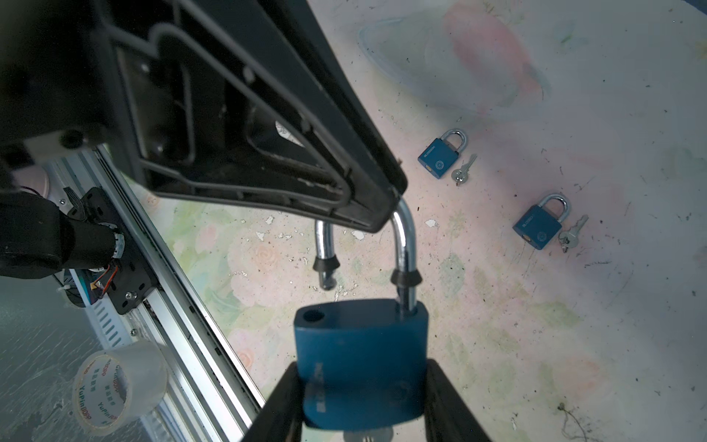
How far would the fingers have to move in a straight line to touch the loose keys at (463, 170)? 293 mm
